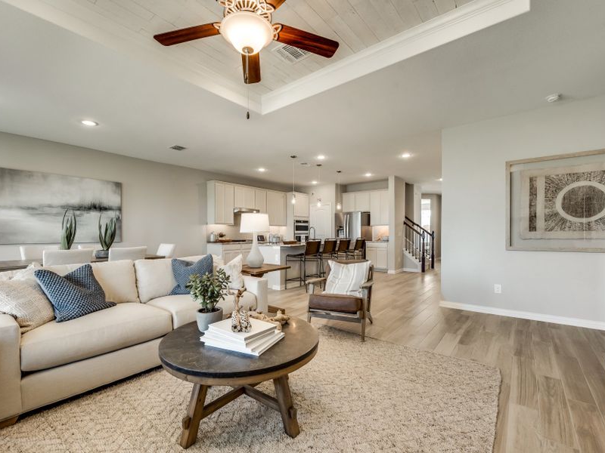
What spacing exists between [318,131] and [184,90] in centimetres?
197

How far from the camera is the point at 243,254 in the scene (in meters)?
7.38

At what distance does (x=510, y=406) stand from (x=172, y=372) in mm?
2105

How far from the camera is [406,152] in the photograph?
5525 millimetres

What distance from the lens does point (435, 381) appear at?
219cm

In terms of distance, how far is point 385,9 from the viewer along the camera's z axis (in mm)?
2211

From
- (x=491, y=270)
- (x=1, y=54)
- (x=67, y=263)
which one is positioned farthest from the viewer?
(x=491, y=270)

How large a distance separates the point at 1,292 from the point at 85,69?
6.66ft

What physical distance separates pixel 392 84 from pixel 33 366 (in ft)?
11.9

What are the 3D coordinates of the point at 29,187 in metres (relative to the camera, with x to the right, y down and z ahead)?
(-4.28, -0.61, 4.50)

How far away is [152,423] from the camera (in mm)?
1704

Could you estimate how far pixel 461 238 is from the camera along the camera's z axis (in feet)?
13.7

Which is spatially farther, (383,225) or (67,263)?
(383,225)

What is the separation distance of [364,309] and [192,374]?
6.51ft

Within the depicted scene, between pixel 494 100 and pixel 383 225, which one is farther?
pixel 383 225

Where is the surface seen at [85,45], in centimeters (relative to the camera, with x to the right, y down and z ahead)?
(-175, -147, 232)

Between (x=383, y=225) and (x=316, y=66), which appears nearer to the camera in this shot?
(x=316, y=66)

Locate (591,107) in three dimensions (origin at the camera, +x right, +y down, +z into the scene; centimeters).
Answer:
(330, -136, 336)

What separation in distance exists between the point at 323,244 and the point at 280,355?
4.90m

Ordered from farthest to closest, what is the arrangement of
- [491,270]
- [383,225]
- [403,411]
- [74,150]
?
1. [383,225]
2. [74,150]
3. [491,270]
4. [403,411]

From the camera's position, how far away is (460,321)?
365 cm

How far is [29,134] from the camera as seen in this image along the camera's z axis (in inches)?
173

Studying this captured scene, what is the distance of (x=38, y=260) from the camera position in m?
4.06
